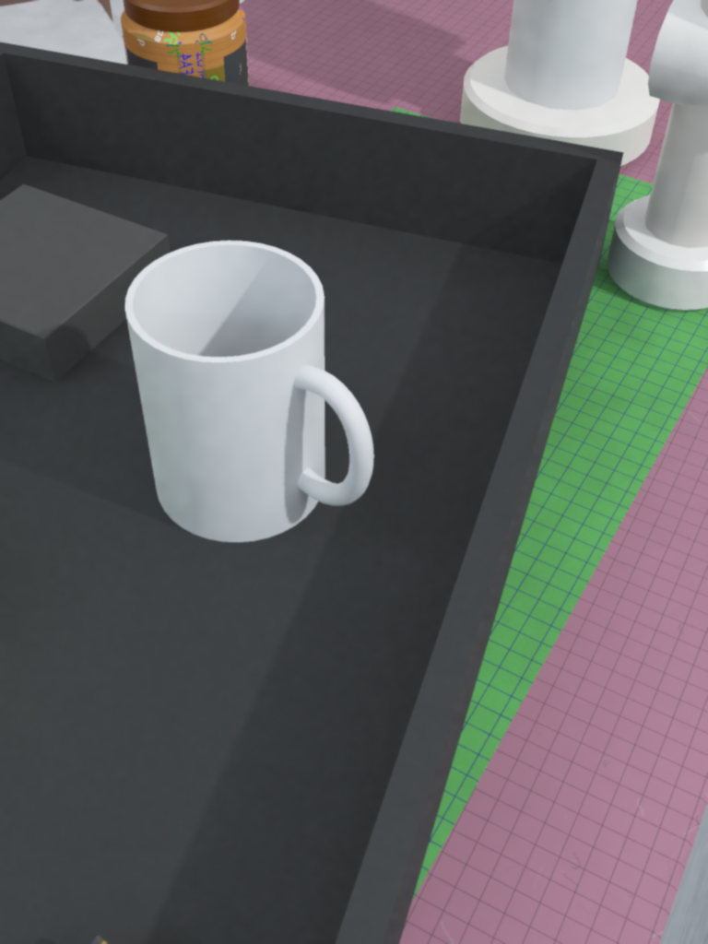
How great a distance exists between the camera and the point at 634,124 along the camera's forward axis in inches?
28.07

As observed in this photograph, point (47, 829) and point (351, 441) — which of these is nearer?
point (47, 829)

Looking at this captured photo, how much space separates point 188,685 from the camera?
1.461ft

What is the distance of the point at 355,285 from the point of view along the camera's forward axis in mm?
635

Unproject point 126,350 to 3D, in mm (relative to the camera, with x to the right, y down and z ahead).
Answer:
(-125, -66, 591)

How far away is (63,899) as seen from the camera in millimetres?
384

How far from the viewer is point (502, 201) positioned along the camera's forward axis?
63.7 centimetres

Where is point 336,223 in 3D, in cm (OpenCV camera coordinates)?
(-1.1, -15.7, 67.9)

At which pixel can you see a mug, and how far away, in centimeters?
(243, 407), 43.8 centimeters

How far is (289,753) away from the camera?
1.393ft

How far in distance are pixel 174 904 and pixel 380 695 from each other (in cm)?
11.4

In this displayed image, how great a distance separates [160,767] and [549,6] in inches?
20.48

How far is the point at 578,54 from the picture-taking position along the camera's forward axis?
0.692 m

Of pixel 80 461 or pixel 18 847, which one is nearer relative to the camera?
pixel 18 847

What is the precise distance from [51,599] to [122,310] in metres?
0.195

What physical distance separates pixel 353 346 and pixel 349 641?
0.196 metres

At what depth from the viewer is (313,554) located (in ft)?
1.622

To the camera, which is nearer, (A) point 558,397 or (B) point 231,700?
(B) point 231,700
